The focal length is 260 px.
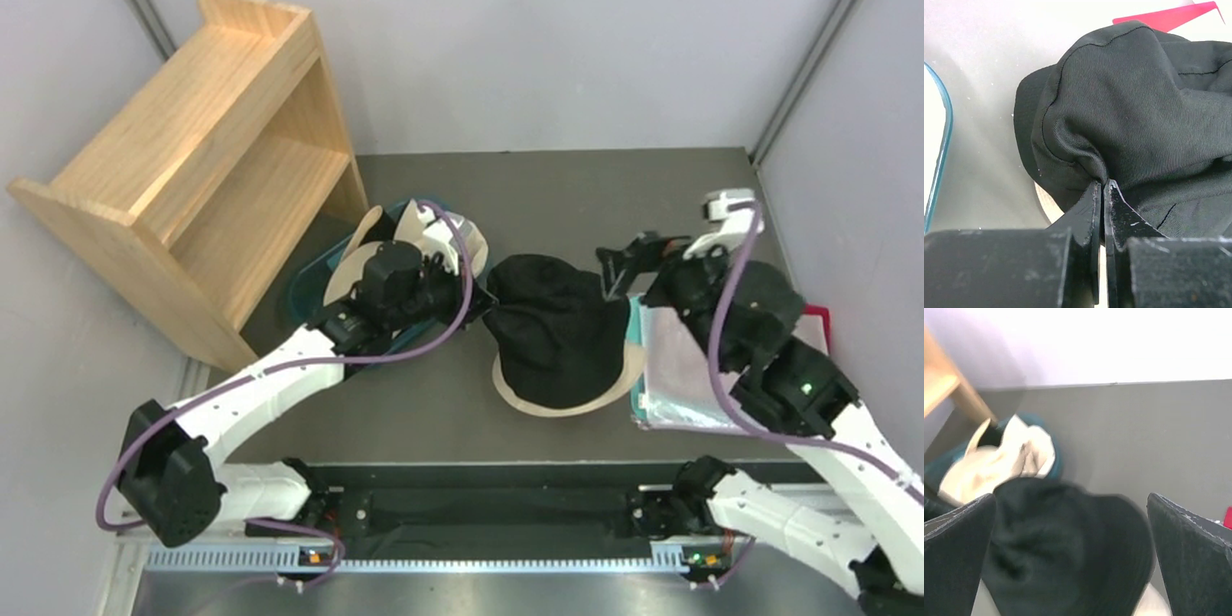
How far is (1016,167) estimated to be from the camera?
0.34m

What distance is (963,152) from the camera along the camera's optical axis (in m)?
0.33

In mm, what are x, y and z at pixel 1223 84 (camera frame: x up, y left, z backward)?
(45, -94, -157)

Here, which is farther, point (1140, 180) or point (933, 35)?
point (933, 35)

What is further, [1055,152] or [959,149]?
[959,149]

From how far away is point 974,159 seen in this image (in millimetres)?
327

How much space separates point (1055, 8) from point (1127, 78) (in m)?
0.36

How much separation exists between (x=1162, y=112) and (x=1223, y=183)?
57 mm

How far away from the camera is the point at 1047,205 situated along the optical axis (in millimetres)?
329

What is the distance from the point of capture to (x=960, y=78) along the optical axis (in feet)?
1.14

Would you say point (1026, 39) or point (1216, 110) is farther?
point (1026, 39)

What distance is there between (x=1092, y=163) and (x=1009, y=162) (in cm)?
22.4

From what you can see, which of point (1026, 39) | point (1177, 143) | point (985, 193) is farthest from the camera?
point (1026, 39)

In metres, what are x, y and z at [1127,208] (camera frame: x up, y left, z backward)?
(-0.021, -0.019, -0.099)

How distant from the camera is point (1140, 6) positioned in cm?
50.2

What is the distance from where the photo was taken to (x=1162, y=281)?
29mm

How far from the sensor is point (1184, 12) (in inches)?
21.27

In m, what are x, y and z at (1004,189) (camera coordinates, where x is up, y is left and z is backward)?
(-0.045, 0.092, -0.330)

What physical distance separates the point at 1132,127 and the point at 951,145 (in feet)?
0.85

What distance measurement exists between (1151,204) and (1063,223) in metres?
0.08

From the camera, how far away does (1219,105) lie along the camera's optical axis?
14.2cm

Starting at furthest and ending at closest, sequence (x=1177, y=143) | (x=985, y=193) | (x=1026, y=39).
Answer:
(x=1026, y=39) > (x=985, y=193) > (x=1177, y=143)

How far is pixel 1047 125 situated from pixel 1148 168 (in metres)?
0.06
